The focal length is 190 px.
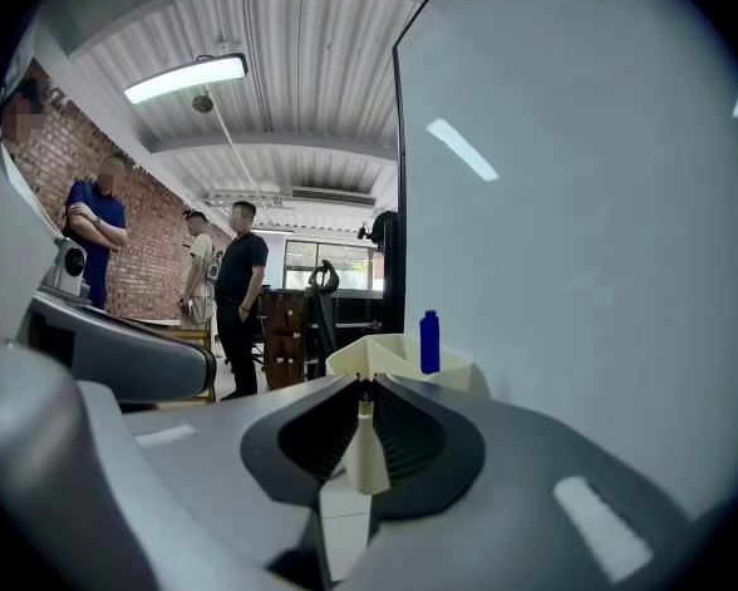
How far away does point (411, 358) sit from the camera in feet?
0.725

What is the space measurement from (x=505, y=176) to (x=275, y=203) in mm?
3746

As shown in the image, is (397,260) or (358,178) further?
(358,178)

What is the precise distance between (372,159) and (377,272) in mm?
2810

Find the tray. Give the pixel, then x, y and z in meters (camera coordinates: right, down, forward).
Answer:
[373, 358], at (0.005, 0.072, 0.211)

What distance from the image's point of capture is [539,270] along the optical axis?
9.8 cm

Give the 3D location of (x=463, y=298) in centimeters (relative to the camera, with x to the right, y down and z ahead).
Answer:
(8.5, 0.3, 16.0)

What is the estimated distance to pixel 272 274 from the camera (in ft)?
13.675

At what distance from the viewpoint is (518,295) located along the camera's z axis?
0.112 meters

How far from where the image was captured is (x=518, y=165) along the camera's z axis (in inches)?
3.96

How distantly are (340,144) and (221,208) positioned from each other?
317.9cm

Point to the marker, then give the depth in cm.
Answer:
(429,343), 12.2 cm

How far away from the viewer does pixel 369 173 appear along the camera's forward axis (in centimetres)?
264.0

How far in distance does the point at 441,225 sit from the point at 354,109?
2256 millimetres

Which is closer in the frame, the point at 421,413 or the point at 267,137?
the point at 421,413

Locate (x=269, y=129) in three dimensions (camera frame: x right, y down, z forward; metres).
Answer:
(-1.209, -1.952, 1.633)

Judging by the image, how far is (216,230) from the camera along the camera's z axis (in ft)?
11.385

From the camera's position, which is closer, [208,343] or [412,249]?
[412,249]

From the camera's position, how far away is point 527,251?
0.343 feet
